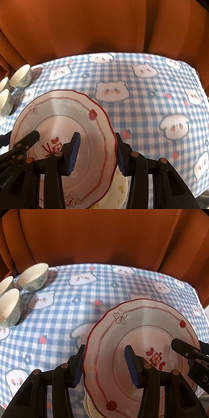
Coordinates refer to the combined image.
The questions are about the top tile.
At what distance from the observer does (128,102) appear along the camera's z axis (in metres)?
0.270

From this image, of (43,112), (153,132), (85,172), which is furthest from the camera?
(153,132)

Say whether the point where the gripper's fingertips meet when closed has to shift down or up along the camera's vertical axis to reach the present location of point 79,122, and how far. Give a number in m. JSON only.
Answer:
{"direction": "up", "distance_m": 0.020}

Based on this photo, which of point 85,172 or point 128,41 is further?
point 128,41

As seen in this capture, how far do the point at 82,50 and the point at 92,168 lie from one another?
1.447 feet

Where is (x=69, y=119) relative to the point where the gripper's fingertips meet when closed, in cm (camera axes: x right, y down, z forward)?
(-4.1, -2.3, 0.9)

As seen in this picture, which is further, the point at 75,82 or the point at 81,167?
the point at 75,82

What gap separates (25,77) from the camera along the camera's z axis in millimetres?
286

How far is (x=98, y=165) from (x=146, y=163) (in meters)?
0.052

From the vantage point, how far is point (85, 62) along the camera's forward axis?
0.381 metres

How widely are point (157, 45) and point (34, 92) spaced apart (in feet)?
1.814

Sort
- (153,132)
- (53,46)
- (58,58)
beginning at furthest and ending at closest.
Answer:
(58,58)
(53,46)
(153,132)

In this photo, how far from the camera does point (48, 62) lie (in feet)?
1.350

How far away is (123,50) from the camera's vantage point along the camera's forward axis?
0.381 m

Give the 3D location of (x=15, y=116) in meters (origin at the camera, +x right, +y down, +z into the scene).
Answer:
(-0.338, 0.043, 0.263)

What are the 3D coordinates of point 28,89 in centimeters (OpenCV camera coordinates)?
(-32.3, -7.2, 33.1)

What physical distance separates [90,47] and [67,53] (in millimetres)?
110

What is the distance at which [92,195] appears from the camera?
0.070m

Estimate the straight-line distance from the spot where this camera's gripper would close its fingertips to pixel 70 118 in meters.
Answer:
0.047

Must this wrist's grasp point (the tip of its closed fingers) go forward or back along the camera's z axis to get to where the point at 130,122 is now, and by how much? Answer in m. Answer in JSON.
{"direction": "forward", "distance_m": 0.114}

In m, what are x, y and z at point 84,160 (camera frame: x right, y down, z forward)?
(-0.024, 0.070, 0.108)

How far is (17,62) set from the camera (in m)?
0.356

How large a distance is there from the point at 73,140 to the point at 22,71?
457 mm

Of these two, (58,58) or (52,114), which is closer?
(52,114)

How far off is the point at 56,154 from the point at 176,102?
1.133 feet

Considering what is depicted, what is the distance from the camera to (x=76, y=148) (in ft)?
0.303

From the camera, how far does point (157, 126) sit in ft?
0.753
